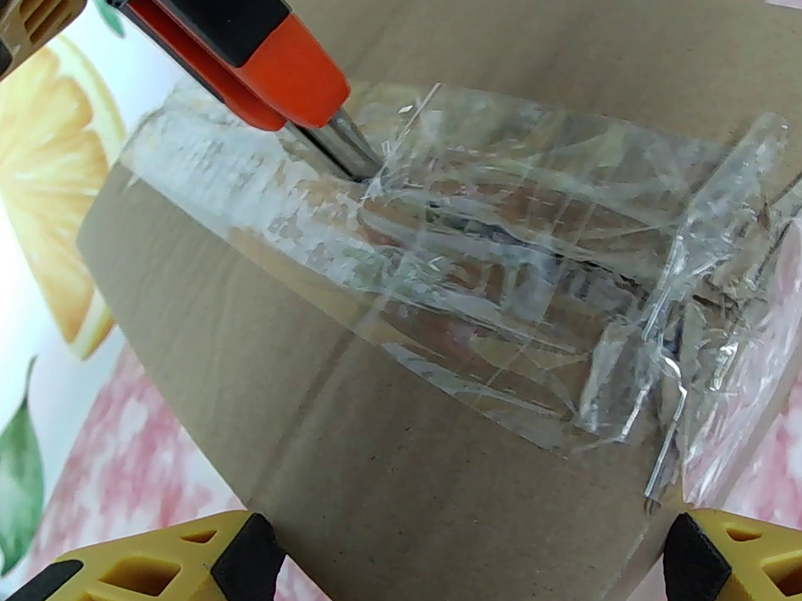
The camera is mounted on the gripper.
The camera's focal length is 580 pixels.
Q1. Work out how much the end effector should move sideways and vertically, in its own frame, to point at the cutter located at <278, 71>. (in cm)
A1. left 2.4; up 7.1

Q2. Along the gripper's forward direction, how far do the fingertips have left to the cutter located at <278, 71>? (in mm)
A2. 29

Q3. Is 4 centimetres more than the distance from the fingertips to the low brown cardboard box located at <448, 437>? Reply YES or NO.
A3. YES

